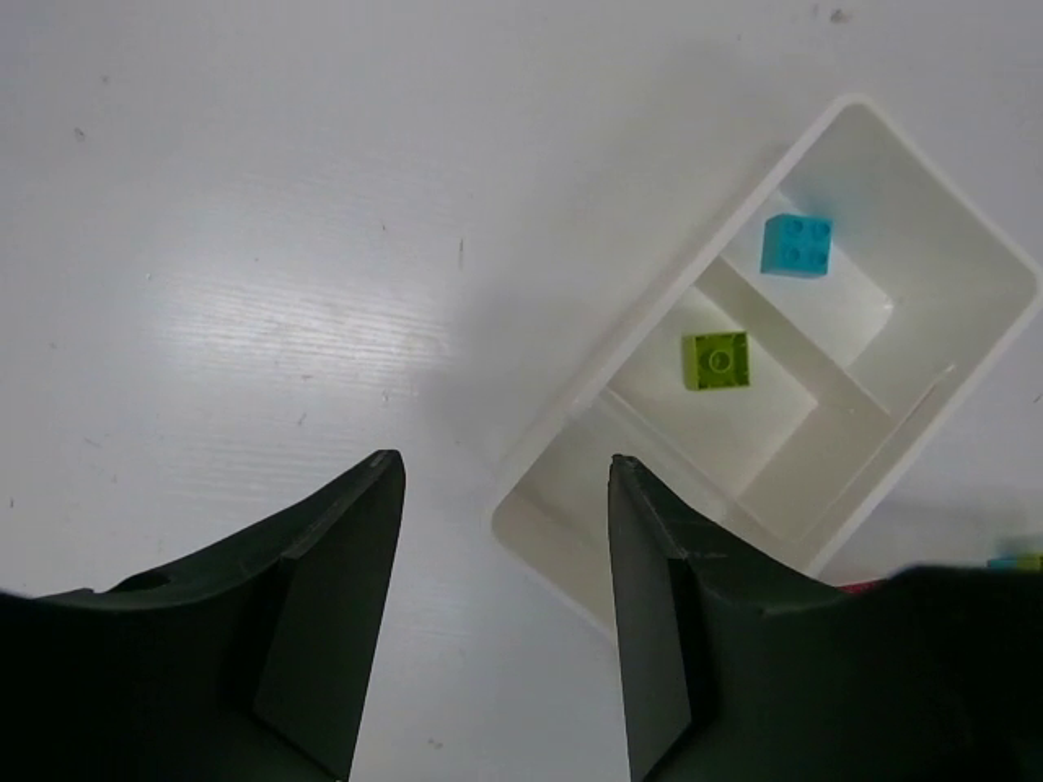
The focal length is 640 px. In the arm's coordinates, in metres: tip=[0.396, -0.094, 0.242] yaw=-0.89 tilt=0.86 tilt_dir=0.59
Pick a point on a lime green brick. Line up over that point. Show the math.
Lime green brick: at (717, 360)
Spot straight below the gripper: (468, 414)
Offset right in the picture ≈ 0.140 m
Offset up in the picture ≈ 0.032 m
Picture right, in the arm's axes = (cos(yaw), sin(yaw)) = (cos(-0.89), sin(-0.89)) = (0.629, -0.777)
Picture up, in the arm's axes = (-sin(yaw), cos(yaw)) = (0.777, 0.629)
Move = offset right × picture right + offset up × picture up = 0.140 × (0.629, -0.777) + 0.032 × (0.777, 0.629) = (0.113, -0.089) m
Target = tip + move = (0.396, -0.094) + (0.113, -0.089) = (0.509, -0.183) m
Distance to move = √(0.113² + (-0.089)²) = 0.144 m
Lined up before moving (within 0.02 m)? 0.144 ≥ 0.02, so no
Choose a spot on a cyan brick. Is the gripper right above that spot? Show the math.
Cyan brick: at (797, 245)
Spot straight below the gripper: (468, 414)
Offset right in the picture ≈ 0.183 m
Offset up in the picture ≈ 0.099 m
Picture right, in the arm's axes = (cos(yaw), sin(yaw)) = (cos(-0.89), sin(-0.89)) = (0.629, -0.777)
Picture up, in the arm's axes = (-sin(yaw), cos(yaw)) = (0.777, 0.629)
Move = offset right × picture right + offset up × picture up = 0.183 × (0.629, -0.777) + 0.099 × (0.777, 0.629) = (0.192, -0.080) m
Target = tip + move = (0.396, -0.094) + (0.192, -0.080) = (0.588, -0.174) m
Distance to move = √(0.192² + (-0.080)²) = 0.208 m
Lined up (within 0.02 m)? 0.208 ≥ 0.02, so no
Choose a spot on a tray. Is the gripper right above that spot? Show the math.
Tray: at (654, 308)
Spot straight below the gripper: (468, 414)
Offset right in the picture ≈ 0.079 m
Offset up in the picture ≈ 0.053 m
Picture right, in the arm's axes = (cos(yaw), sin(yaw)) = (cos(-0.89), sin(-0.89)) = (0.629, -0.777)
Picture up, in the arm's axes = (-sin(yaw), cos(yaw)) = (0.777, 0.629)
Move = offset right × picture right + offset up × picture up = 0.079 × (0.629, -0.777) + 0.053 × (0.777, 0.629) = (0.091, -0.028) m
Target = tip + move = (0.396, -0.094) + (0.091, -0.028) = (0.487, -0.122) m
Distance to move = √(0.091² + (-0.028)²) = 0.095 m
Lined up (within 0.02 m)? 0.095 ≥ 0.02, so no
